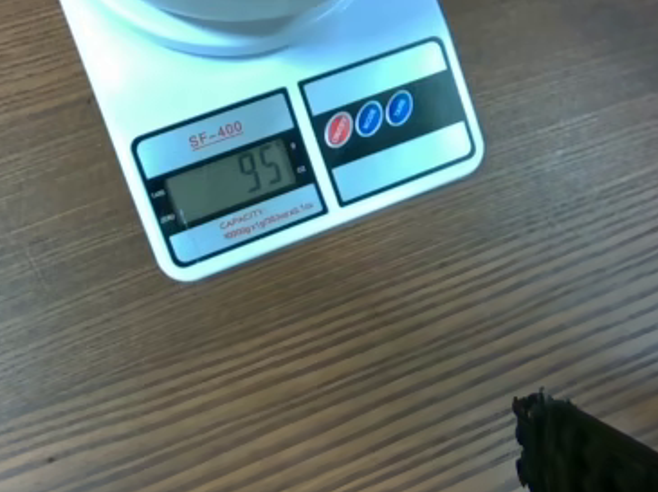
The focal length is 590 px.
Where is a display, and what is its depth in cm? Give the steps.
Position in the image: (249, 173)
Endpoints: (172, 203), (288, 160)
Apparent size = √((288 − 172)² + (203 − 160)²) = 124 px
Physical size ≈ 5.1 cm
Distance from the camera = focal length × physical size ÷ apparent size = 590 × 5.1 ÷ 124 = 24.3 cm
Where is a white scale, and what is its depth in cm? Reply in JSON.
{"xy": [289, 123], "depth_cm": 24.2}
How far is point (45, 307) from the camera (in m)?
0.244
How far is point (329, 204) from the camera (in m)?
0.247
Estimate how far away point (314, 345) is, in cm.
25.9
